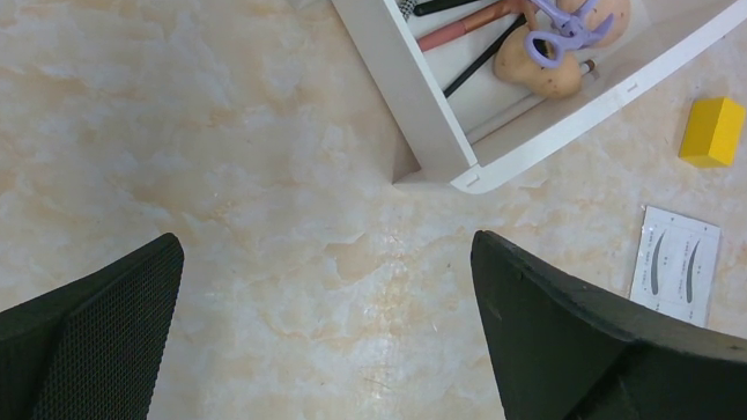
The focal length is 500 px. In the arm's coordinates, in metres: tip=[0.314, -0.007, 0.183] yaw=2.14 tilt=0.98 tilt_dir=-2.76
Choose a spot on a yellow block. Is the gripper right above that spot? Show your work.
Yellow block: at (711, 139)
Spot straight below the gripper: (253, 231)
Error right in the image ≈ 0.349 m
Error up in the image ≈ 0.070 m
Image right, in the arm's axes = (cos(yaw), sin(yaw)) = (cos(2.14), sin(2.14)) = (-0.539, 0.842)
Image up, in the arm's axes = (-sin(yaw), cos(yaw)) = (-0.842, -0.539)
Move = error right × image right + error up × image up = 0.349 × (-0.539, 0.842) + 0.070 × (-0.842, -0.539) = (-0.247, 0.256) m
Goal = tip + move = (0.314, -0.007) + (-0.247, 0.256) = (0.067, 0.249) m
Length of the move = √((-0.247)² + 0.256²) = 0.356 m
Lined up (within 0.02 m)? 0.356 ≥ 0.02, so no
